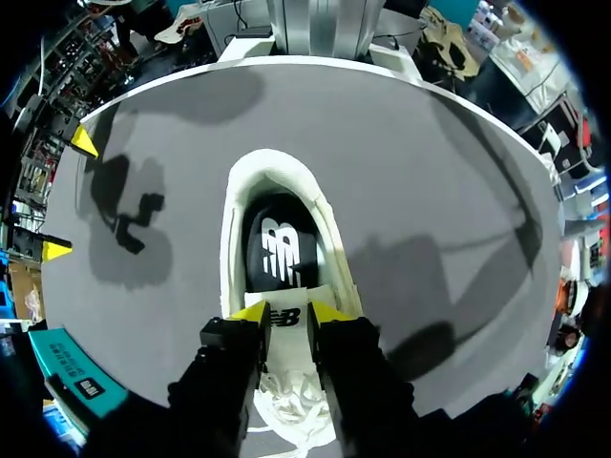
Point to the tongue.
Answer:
(286, 333)

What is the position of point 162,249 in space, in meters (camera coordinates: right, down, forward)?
(-0.169, 0.026, 0.209)

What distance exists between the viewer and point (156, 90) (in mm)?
267

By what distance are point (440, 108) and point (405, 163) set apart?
0.565ft

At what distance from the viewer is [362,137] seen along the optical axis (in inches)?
8.94

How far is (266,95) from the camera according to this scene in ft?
0.799

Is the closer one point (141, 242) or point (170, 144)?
point (141, 242)

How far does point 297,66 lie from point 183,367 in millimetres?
479

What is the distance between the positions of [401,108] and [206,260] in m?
0.338

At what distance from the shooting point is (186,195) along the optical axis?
0.220 m

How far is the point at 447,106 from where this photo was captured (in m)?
0.242

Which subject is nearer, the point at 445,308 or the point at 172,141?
the point at 445,308

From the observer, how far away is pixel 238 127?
0.234 meters

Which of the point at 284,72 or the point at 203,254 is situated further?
the point at 284,72

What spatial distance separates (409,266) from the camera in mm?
199

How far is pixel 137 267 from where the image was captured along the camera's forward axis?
0.206 meters

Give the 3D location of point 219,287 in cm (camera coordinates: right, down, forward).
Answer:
(-8.6, 6.4, 20.1)

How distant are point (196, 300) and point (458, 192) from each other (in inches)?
14.30
